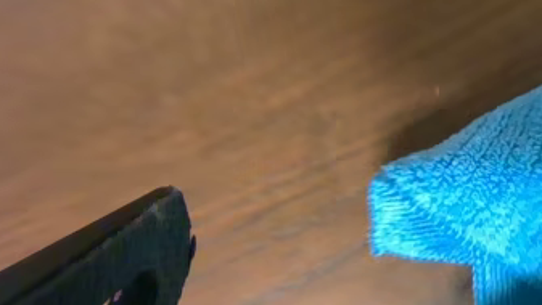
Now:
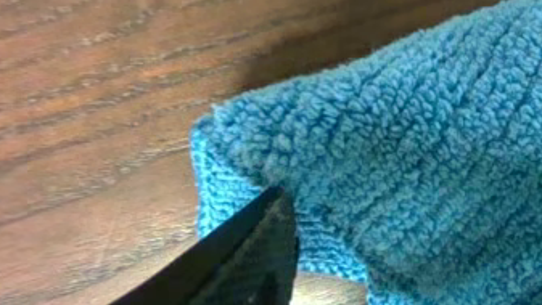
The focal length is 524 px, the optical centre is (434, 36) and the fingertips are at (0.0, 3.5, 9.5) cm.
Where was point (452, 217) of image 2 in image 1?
[519, 214]
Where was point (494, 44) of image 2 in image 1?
[526, 117]
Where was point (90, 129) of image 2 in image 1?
[304, 189]
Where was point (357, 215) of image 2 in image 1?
[467, 222]
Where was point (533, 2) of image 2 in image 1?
out of view
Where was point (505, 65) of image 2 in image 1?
[533, 126]
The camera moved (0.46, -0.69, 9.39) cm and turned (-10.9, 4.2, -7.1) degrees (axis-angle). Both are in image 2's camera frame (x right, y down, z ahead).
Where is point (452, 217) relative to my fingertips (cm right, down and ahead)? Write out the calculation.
Same point in image 1: (519, 214)
Lens distortion: small
With the camera's turn undone = (519, 214) rotated by (10.9, -4.2, 7.1) degrees = (462, 114)
Parallax in y = 114 − 217 = -103 px
Pixels from centre = 114 − 36 = 78 px
Depth = (focal length × move down − pixels from centre × move ahead) ÷ parallax = (524 × (-0.69) − 78 × 9.39) ÷ (-103) = (-361.56 − 732.42) ÷ (-103) = -1093.98 ÷ (-103) = 10.6 cm
Right of the camera = (x − centre x) × depth ÷ focal length = (452 − 434) × 10.6 ÷ 524 = 0.4 cm
Down from the camera = (y − centre y) × depth ÷ focal length = (217 − 36) × 10.6 ÷ 524 = 3.7 cm
Offset = (right, down, depth) − fingertips = (0.4, 3.7, 10.6) − (0.0, 3.5, 9.5) = (0.4, 0.2, 1.1) cm
Between the fingers? maybe
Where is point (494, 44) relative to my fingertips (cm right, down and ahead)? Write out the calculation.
Same point in image 1: (526, 117)
Lens distortion: small, but the shift is too small to rely on once the turn is undone
Depth by eye ≈ 10.1 cm
Right of the camera = (x − centre x) × depth ÷ focal length = (494 − 434) × 10.1 ÷ 524 = 1.2 cm
Down from the camera = (y − centre y) × depth ÷ focal length = (44 − 36) × 10.1 ÷ 524 = 0.2 cm
Offset = (right, down, depth) − fingertips = (1.2, 0.2, 10.1) − (0.0, 3.5, 9.5) = (1.2, -3.3, 0.6) cm
Between the fingers? no
